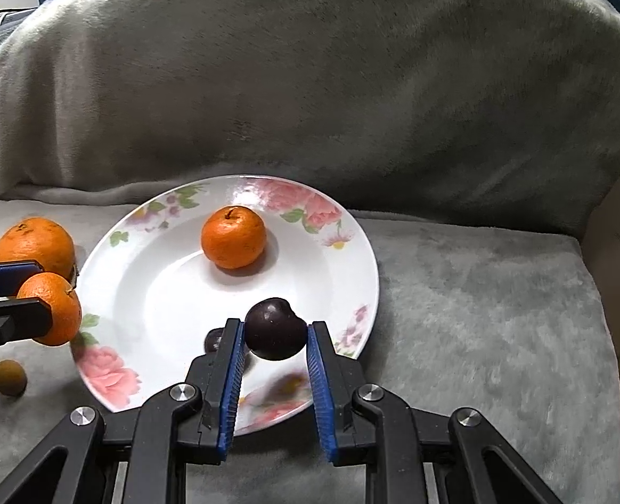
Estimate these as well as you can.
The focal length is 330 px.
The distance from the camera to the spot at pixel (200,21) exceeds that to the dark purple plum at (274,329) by 0.043 meters.
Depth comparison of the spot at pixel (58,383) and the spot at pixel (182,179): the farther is the spot at pixel (182,179).
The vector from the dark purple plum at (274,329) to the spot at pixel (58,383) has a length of 0.155 meters.
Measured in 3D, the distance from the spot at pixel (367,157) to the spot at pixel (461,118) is 0.070 meters.
